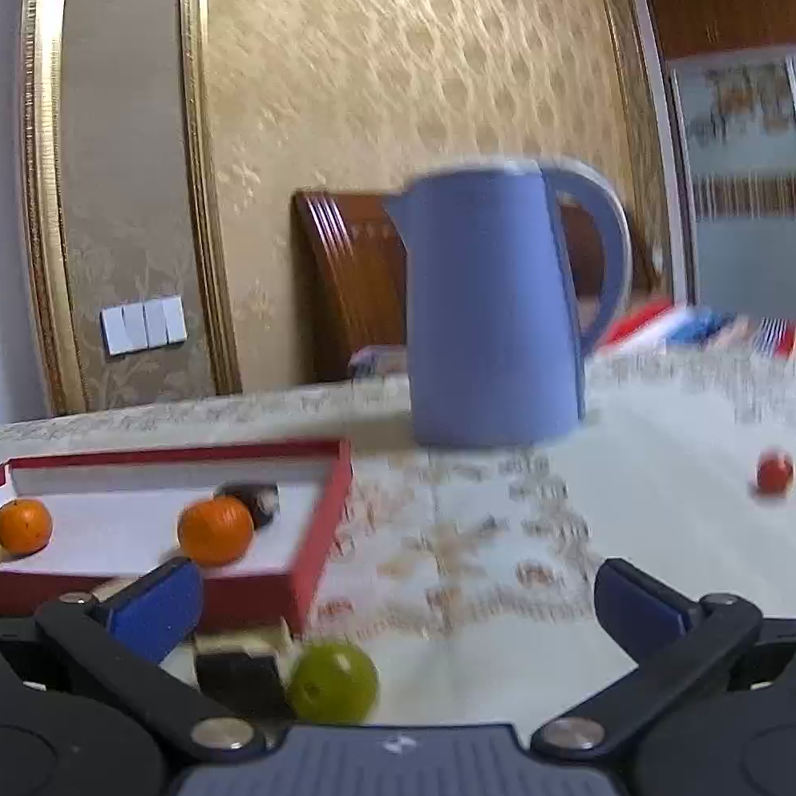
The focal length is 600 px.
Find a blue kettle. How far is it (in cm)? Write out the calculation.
Position in the image: (496, 348)
Endpoints: (500, 159), (534, 442)
Size in pixels = √((534 − 500)² + (442 − 159)²) = 285 px
Actual size ≈ 22.7 cm
Depth = focal length × actual size ÷ size in pixels = 600 × 22.7 ÷ 285 = 47.8 cm
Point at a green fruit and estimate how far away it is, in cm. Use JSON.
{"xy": [336, 677], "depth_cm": 18.7}
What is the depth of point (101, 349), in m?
1.043
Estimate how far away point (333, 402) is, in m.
0.679
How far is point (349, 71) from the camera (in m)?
1.416
